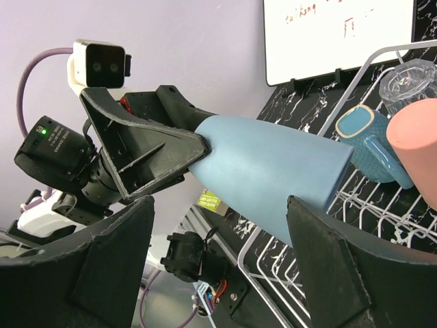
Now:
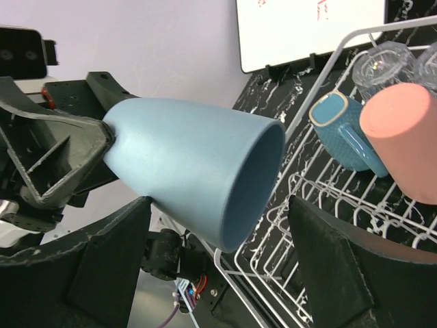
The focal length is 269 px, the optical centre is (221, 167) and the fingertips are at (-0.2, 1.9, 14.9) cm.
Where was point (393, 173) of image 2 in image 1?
[419, 185]
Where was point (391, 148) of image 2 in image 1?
[417, 160]
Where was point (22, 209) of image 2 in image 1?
[80, 203]
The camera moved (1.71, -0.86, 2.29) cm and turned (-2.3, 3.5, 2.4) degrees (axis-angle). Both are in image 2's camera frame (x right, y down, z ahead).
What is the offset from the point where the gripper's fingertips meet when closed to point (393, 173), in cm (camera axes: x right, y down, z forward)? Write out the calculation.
Same point in image 1: (419, 185)
Lens distortion: small
Without the rotation = (419, 185) rotated by (2.3, -3.5, -2.4) degrees = (395, 166)
Disparity in y = 166 - 173 = -7 px, too small to triangulate
Depth by eye ~ 29.0 cm
Right of the camera ~ 18.8 cm
Down from the camera ~ 0.7 cm
Offset = (right, down, depth) - fingertips = (18.8, 0.7, 29.0) - (-0.2, 1.9, 14.9) = (19.0, -1.2, 14.1) cm
Between the fingers? no
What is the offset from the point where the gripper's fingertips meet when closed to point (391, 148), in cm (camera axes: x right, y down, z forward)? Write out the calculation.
Same point in image 1: (417, 160)
Lens distortion: small
Without the rotation = (417, 160) rotated by (2.3, -3.5, -2.4) degrees = (393, 142)
Disparity in y = 142 - 148 = -6 px, too small to triangulate
Depth by eye ~ 24.9 cm
Right of the camera ~ 16.0 cm
Down from the camera ~ -1.7 cm
Offset = (right, down, depth) - fingertips = (16.0, -1.7, 24.9) - (-0.2, 1.9, 14.9) = (16.2, -3.6, 10.0) cm
Between the fingers? no
